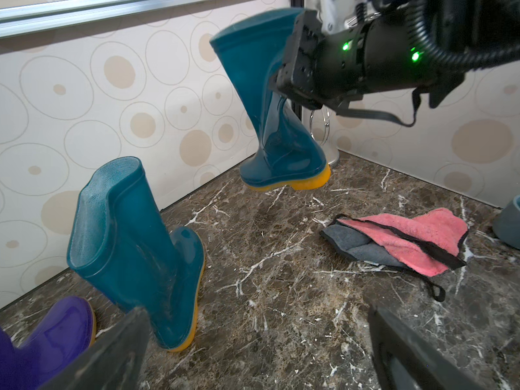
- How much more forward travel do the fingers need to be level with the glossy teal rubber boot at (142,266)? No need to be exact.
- 12 cm
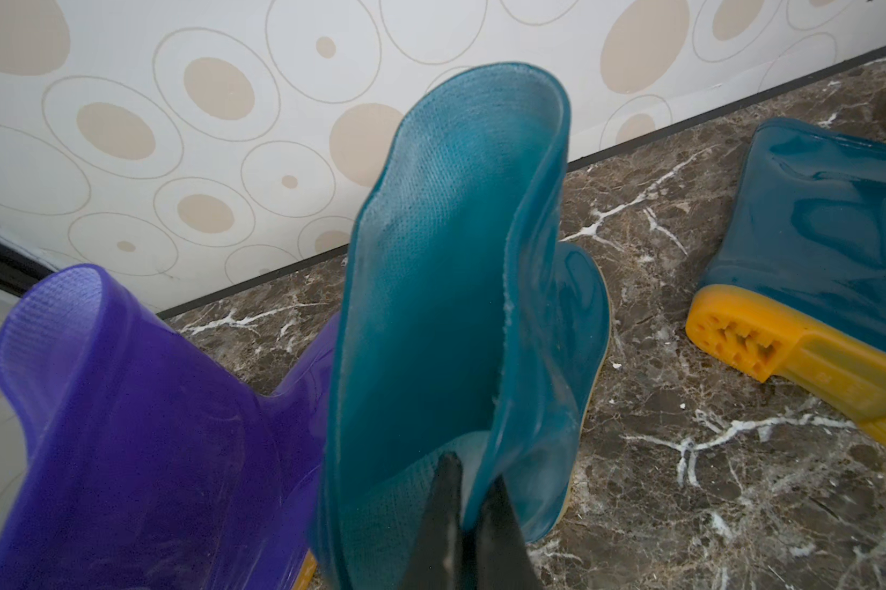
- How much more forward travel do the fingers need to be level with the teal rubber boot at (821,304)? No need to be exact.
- 16 cm
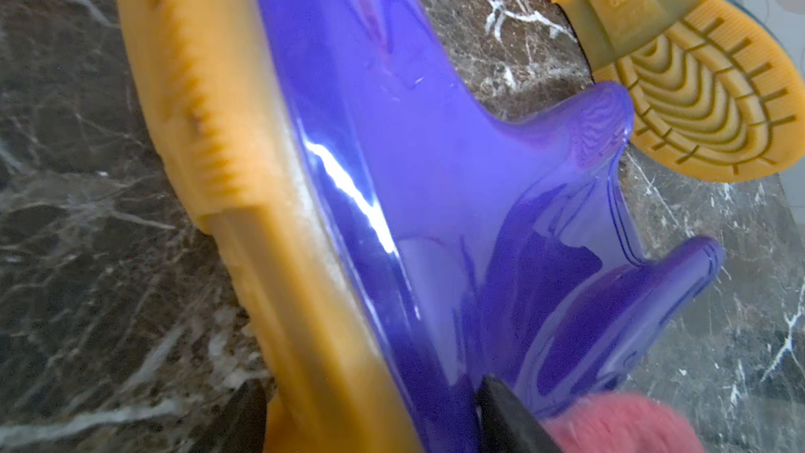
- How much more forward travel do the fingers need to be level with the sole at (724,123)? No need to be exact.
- 16 cm
